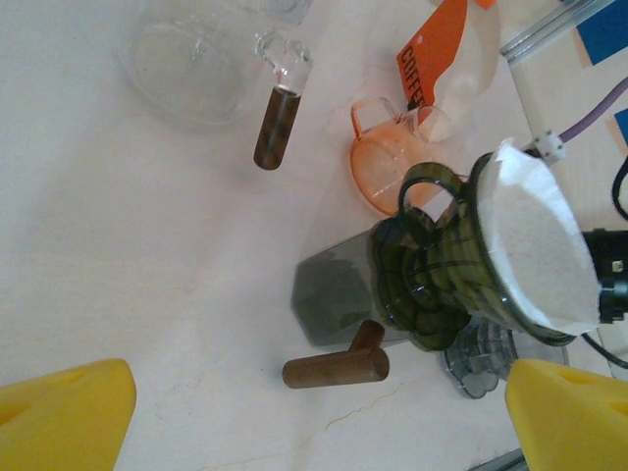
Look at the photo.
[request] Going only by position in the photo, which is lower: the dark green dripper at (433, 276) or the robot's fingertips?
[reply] the robot's fingertips
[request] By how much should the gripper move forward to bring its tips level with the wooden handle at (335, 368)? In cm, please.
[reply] 11.1 cm
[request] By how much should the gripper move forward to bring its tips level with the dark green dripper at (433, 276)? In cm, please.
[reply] 12.3 cm
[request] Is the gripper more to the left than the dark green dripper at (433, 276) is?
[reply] yes
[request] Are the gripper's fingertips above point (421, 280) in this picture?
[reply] no
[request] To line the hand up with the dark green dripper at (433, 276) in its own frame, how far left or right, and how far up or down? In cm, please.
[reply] right 6.7 cm and down 4.7 cm
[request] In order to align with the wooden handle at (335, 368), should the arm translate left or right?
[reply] right
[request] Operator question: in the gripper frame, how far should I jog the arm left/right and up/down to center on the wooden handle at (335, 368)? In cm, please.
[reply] right 1.0 cm and down 10.7 cm
